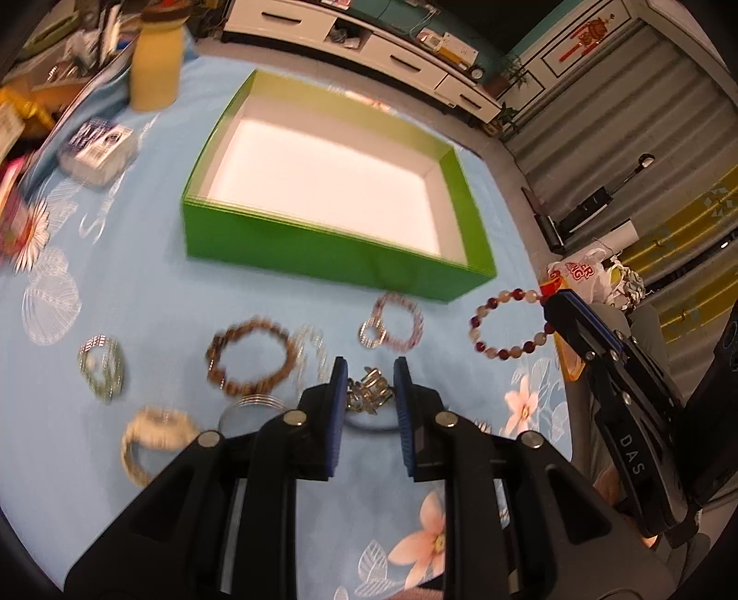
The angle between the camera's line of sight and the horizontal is 53°.
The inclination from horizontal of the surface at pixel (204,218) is 88°.
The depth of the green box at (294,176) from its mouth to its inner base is 70 millimeters.
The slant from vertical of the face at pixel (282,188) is 90°.
